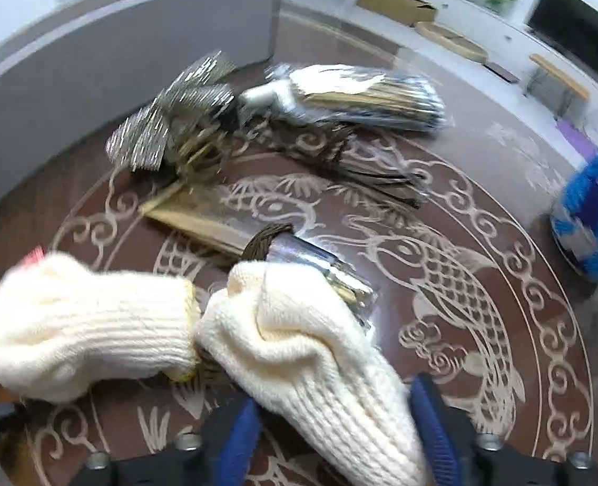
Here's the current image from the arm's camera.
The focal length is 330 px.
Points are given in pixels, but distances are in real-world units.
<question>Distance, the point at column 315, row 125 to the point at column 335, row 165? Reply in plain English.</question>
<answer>The vector from the point at column 315, row 125 to the point at column 335, row 165 has a length of 35 millimeters.</answer>
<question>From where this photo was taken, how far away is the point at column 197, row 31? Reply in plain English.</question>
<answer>The distance between the camera and the point at column 197, row 31 comes out to 242 millimeters.</answer>
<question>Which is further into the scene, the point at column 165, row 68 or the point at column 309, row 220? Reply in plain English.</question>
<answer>Comparing the point at column 165, row 68 with the point at column 309, row 220, the object at greater depth is the point at column 165, row 68.</answer>
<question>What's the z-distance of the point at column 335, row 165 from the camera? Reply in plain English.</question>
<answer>The depth of the point at column 335, row 165 is 209 millimeters.</answer>
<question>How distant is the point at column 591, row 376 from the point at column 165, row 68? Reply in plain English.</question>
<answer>The distance of the point at column 165, row 68 from the point at column 591, row 376 is about 421 millimeters.</answer>
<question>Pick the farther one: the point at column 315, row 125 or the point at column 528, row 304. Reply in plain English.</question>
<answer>Between the point at column 315, row 125 and the point at column 528, row 304, the more distant from the lens is the point at column 315, row 125.</answer>
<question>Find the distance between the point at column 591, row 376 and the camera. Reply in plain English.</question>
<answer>The point at column 591, row 376 lies at roughly 143 millimeters from the camera.</answer>
